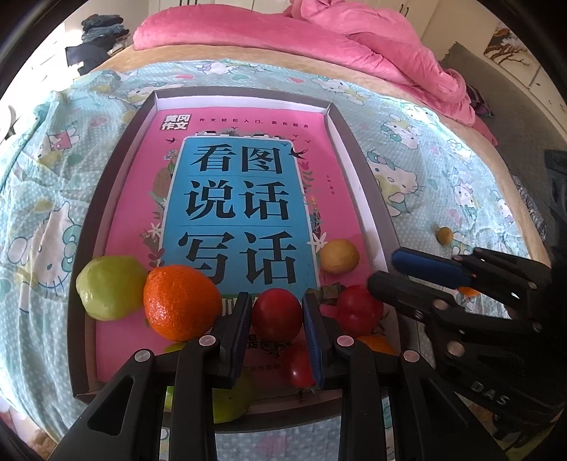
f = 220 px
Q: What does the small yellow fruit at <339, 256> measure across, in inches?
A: roughly 1.1 in
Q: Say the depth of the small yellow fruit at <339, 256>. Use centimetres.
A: I'd say 14.6 cm.
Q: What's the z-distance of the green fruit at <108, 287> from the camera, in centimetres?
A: It's 8.8 cm away.
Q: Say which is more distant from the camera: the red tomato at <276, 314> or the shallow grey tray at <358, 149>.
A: Looks like the shallow grey tray.
